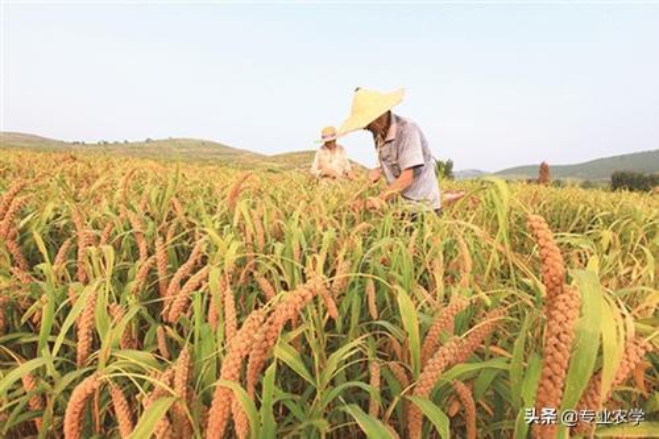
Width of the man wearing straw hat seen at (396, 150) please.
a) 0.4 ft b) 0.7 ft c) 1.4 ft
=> c) 1.4 ft
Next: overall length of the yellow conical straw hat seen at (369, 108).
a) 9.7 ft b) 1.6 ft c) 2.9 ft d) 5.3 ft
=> b) 1.6 ft
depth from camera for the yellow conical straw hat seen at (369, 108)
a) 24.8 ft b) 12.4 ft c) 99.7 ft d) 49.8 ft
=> b) 12.4 ft
